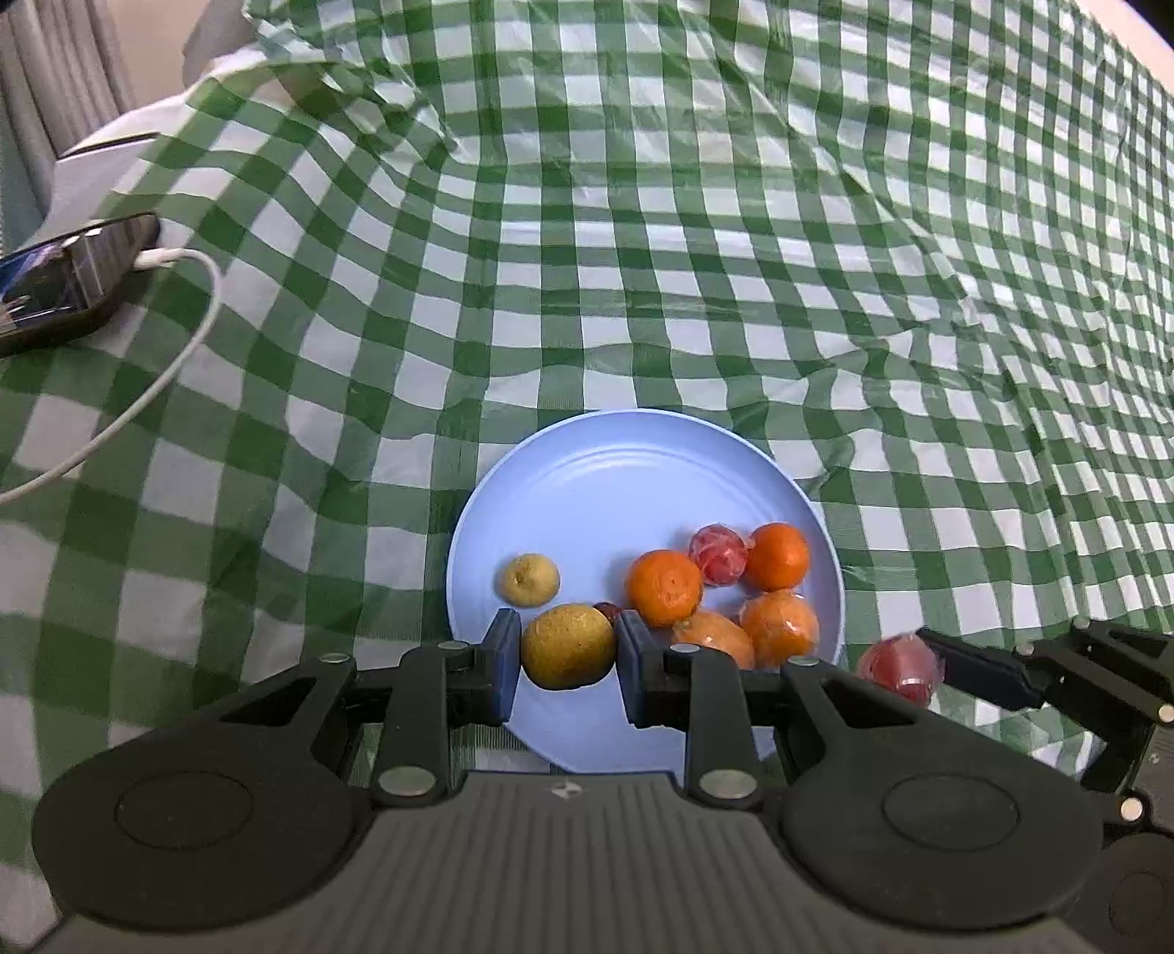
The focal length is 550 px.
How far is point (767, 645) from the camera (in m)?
0.236
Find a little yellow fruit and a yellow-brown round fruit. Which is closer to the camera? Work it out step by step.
Little yellow fruit: pixel (529, 580), depth: about 25.1 cm
Yellow-brown round fruit: pixel (568, 646), depth: about 12.6 cm
Depths: 12.6 < 25.1
Closer: yellow-brown round fruit
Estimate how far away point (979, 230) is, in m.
0.455
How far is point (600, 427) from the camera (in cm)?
30.1
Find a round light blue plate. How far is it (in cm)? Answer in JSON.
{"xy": [610, 478], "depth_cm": 29.9}
